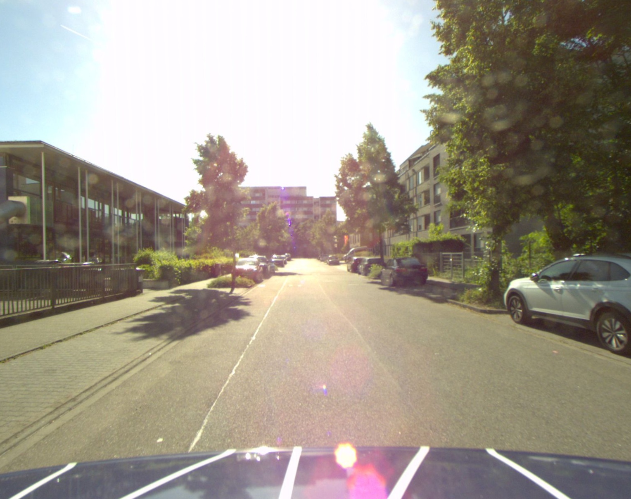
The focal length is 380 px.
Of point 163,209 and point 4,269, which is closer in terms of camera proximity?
point 4,269

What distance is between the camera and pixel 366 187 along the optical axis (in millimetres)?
26693

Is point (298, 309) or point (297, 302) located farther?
point (297, 302)

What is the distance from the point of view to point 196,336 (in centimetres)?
792

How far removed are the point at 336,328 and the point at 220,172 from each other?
42.6 feet

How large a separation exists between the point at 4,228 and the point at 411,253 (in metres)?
24.9

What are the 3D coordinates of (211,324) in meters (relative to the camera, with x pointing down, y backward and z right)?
(1.92, -9.55, -2.72)

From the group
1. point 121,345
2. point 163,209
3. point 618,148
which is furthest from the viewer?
point 163,209

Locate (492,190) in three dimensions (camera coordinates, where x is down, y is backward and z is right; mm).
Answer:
(-1394, -9158, 4146)

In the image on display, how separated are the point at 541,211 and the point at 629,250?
3216 mm

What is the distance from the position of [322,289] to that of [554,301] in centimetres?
1218

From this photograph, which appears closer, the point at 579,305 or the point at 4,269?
the point at 579,305

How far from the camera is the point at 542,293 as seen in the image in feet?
25.0

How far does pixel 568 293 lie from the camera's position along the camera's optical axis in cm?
692

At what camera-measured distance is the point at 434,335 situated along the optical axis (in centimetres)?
811

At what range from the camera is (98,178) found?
24.0 meters

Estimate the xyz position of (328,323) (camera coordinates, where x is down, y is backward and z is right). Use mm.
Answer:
(1858, -9393, 287)

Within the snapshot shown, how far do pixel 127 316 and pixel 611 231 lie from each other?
1409 centimetres

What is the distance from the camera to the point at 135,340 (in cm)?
755

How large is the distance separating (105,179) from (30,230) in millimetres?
6182

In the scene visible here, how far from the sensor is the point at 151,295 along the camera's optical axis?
15100 mm

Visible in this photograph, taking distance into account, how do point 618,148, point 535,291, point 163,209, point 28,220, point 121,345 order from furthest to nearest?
point 163,209 > point 28,220 > point 618,148 > point 535,291 > point 121,345

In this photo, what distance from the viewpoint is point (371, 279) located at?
82.6 ft
